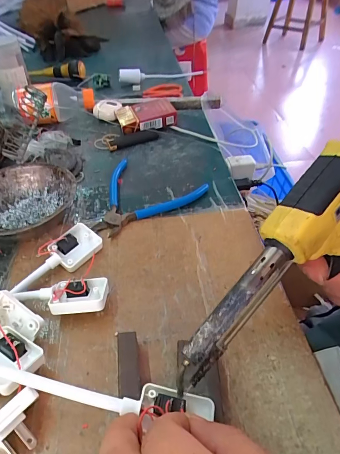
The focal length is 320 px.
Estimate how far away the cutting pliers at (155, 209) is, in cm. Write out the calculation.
Edges: (115, 168), (204, 195)
Actual span across the line of sight ≈ 11.7 cm
Span in pixels = sqrt((204 - 115)^2 + (195 - 168)^2) = 93 px
Depth = focal length * actual span / span in pixels = 320 * 11.7 / 93 = 40.3 cm
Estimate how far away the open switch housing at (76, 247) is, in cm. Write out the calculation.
Edges: (60, 265), (96, 233)
Actual span across the line of sight ≈ 5.0 cm
Span in pixels = sqrt((96 - 60)^2 + (265 - 233)^2) = 48 px
Depth = focal length * actual span / span in pixels = 320 * 5.0 / 48 = 33.3 cm
